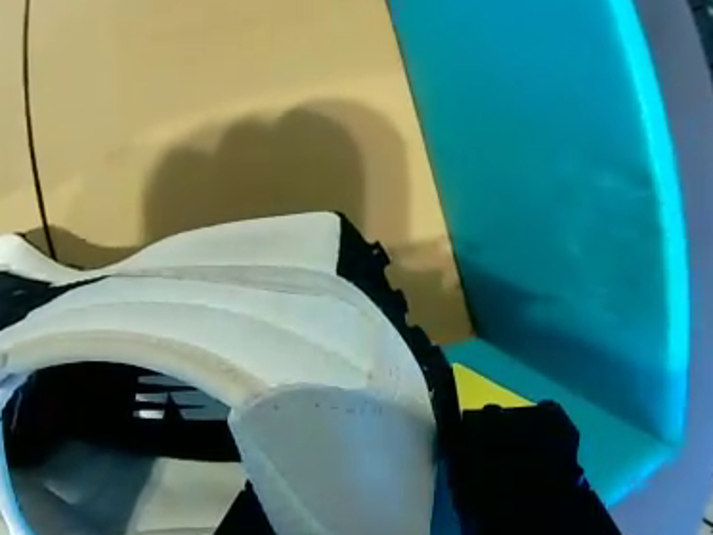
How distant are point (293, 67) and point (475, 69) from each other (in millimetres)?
93

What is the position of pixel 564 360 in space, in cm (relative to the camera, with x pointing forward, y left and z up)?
(13.7, -7.8, -3.8)

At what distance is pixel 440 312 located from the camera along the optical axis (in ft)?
0.707

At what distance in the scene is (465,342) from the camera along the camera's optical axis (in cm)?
21.3

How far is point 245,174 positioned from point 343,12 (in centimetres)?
9.7

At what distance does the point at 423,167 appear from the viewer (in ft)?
0.655

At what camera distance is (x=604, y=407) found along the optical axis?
11.7 centimetres

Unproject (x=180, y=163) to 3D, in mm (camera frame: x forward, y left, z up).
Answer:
(177, 86, 47)

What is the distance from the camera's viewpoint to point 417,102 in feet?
0.624

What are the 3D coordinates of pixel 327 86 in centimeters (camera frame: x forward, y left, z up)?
(18.3, 1.6, 8.8)

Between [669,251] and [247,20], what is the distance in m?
0.202

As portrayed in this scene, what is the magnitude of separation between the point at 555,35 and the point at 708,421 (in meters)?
0.485

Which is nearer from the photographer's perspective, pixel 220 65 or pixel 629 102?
pixel 629 102

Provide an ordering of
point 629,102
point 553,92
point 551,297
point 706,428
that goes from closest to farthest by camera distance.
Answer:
point 629,102
point 553,92
point 551,297
point 706,428

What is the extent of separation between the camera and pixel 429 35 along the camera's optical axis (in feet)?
0.498

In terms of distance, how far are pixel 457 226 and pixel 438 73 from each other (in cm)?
7.5

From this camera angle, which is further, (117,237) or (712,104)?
(712,104)

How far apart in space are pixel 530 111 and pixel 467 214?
2.91 inches

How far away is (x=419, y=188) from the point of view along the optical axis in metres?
0.201

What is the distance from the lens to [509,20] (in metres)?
0.100

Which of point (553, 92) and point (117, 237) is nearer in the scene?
point (553, 92)

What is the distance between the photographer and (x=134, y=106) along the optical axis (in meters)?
0.167

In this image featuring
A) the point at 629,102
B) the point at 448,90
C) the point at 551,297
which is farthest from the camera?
the point at 448,90
